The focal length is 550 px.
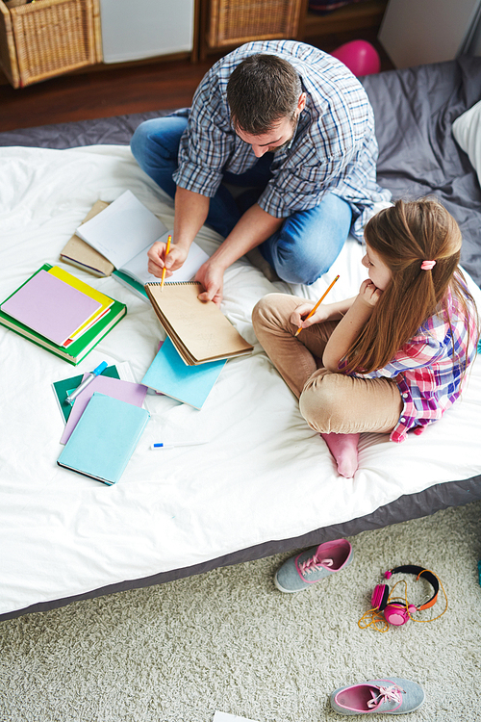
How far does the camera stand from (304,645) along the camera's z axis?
4.06ft

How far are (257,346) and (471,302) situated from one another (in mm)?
484

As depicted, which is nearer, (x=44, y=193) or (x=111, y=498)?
(x=111, y=498)

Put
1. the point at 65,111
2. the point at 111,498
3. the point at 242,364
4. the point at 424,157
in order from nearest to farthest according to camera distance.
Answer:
1. the point at 111,498
2. the point at 242,364
3. the point at 424,157
4. the point at 65,111

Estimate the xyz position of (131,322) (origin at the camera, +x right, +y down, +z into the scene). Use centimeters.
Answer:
(-27, -9, 133)

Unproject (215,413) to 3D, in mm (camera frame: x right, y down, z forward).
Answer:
(-56, 116, 1209)

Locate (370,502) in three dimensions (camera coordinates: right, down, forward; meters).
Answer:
(0.27, 0.29, 1.13)

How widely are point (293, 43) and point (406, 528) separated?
1.24m

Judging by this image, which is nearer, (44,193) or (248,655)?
(248,655)

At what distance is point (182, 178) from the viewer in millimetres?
1371

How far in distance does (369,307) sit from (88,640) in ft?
3.08

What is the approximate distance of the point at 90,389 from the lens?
1213mm

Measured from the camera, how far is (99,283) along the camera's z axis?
1373mm

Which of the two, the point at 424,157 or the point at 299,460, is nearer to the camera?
the point at 299,460

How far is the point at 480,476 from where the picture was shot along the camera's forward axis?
121 cm

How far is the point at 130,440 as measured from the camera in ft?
3.78

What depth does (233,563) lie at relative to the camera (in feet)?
3.69

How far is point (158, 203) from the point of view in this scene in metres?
1.54

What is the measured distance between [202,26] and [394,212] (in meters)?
1.70

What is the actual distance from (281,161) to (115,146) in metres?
0.57

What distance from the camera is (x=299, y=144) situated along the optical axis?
1250 millimetres

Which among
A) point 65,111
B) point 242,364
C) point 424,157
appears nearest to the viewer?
point 242,364

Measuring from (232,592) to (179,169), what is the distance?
1.04 metres
